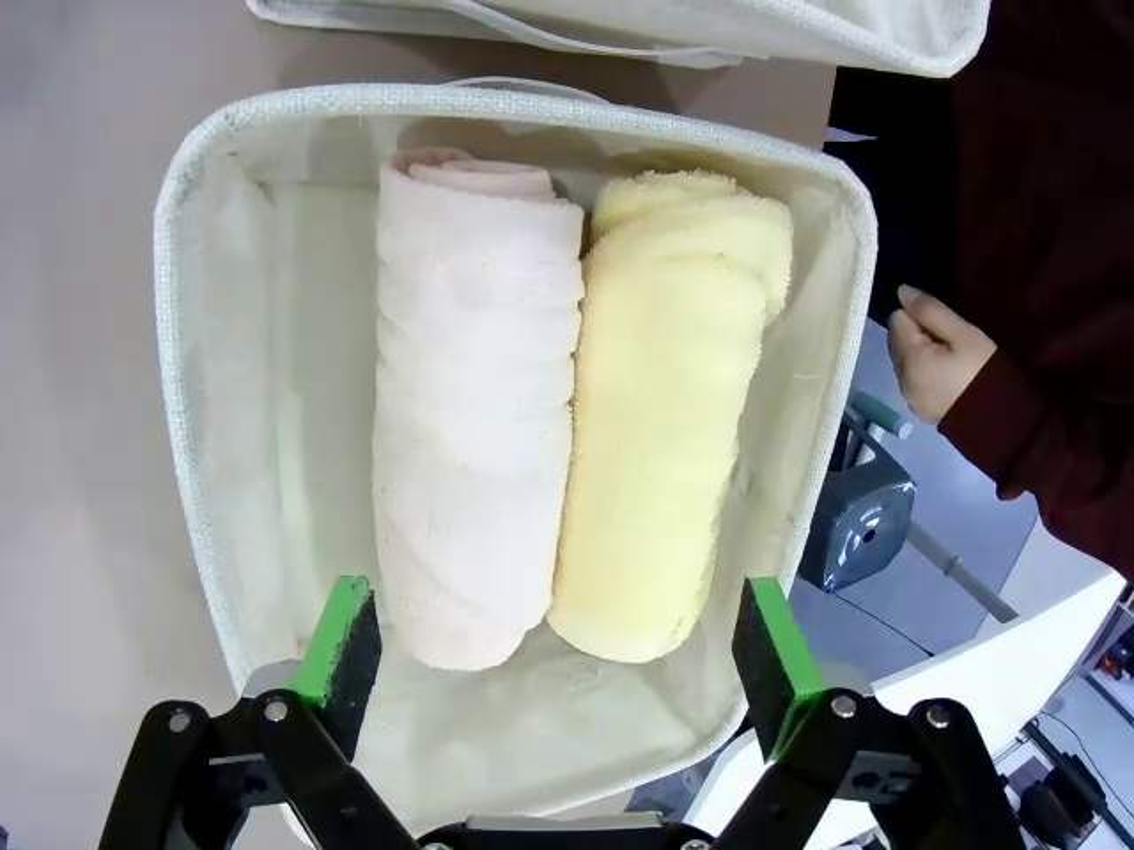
Does the yellow towel at (665, 427) stretch wider than 6.2 inches? Answer: No
